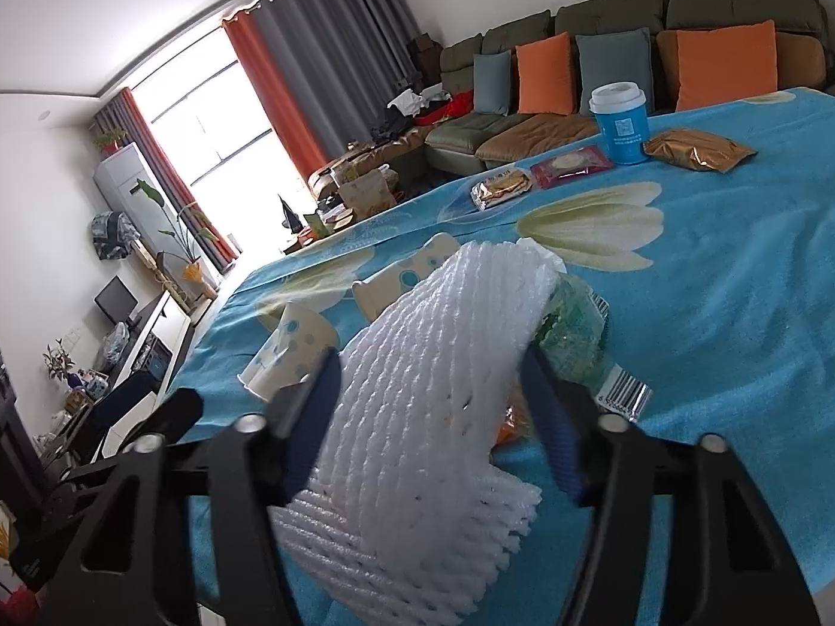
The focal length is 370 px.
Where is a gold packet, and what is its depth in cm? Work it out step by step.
Location: (503, 186)
Edge pixels: (472, 199), (529, 176)
Span in pixels = √((529 − 472)² + (199 − 176)²) = 61 px
Physical span ≈ 6.6 cm
Depth = focal length × physical span / span in pixels = 370 × 6.6 / 61 = 40.0 cm
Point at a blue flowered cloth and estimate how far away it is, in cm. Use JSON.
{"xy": [683, 248], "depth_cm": 20.6}
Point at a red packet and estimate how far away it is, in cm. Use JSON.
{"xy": [583, 162], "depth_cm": 36.0}
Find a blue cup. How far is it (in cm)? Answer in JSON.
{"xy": [616, 105], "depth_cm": 30.0}
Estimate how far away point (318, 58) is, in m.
3.27
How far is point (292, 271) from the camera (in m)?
0.47
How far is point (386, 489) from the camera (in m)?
0.10
